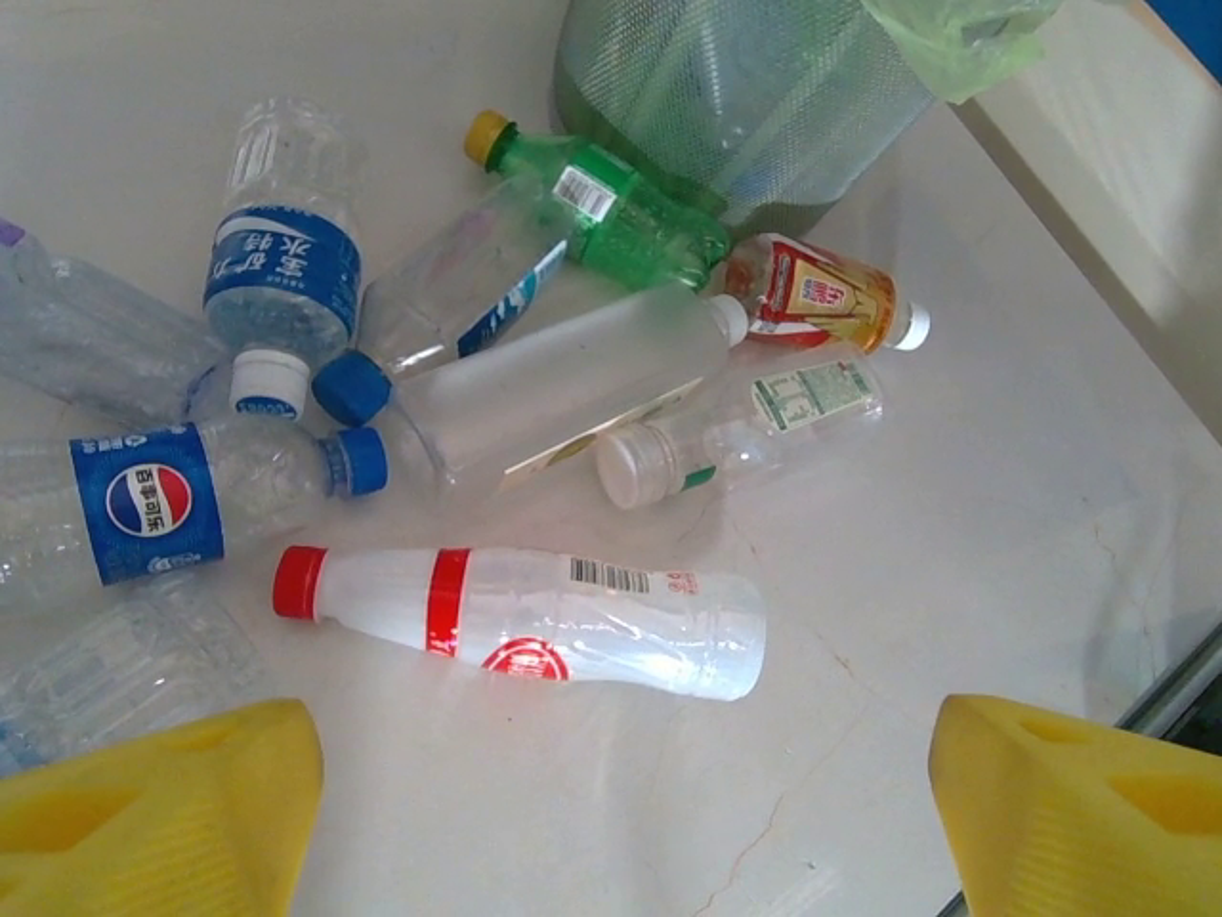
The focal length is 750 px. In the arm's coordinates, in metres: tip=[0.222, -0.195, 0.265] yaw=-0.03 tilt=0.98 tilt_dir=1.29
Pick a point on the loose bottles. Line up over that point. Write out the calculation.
Loose bottles: pixel (535, 621)
Spot straight below the gripper: (414, 821)
Error right in the image ≈ 0.034 m
Error up in the image ≈ 0.071 m
Image right, in the arm's axes = (cos(yaw), sin(yaw)) = (cos(-0.03), sin(-0.03)) = (1.000, -0.030)
Image up, in the arm's axes = (-sin(yaw), cos(yaw)) = (0.030, 1.000)
Move = error right * image right + error up * image up = 0.034 * (1.000, -0.030) + 0.071 * (0.030, 1.000) = (0.036, 0.070) m
New position = tip + move = (0.222, -0.195) + (0.036, 0.070) = (0.258, -0.125) m
Length of the move = sqrt(0.036^2 + 0.070^2) = 0.079 m
Lined up before the move (within 0.02 m)? 0.079 >= 0.02, so no
